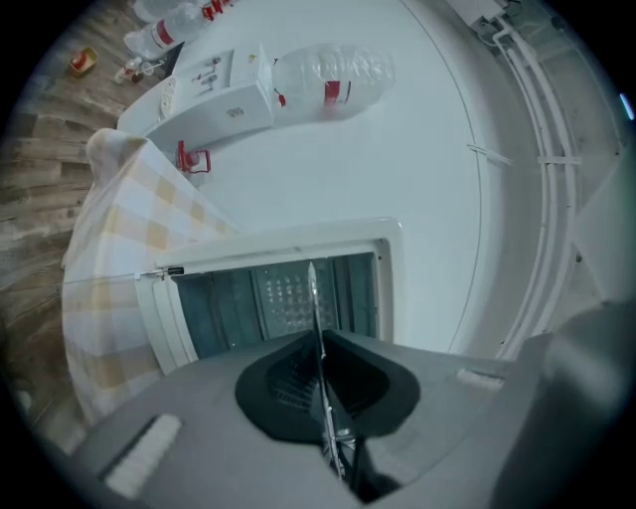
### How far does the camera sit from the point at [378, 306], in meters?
0.126 meters

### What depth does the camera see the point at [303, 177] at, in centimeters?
61.6 centimeters

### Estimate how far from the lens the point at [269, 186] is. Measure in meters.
0.612 meters

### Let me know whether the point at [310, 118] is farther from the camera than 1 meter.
no

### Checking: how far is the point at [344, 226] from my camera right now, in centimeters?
11.4 centimeters

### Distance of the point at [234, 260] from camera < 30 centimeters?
yes

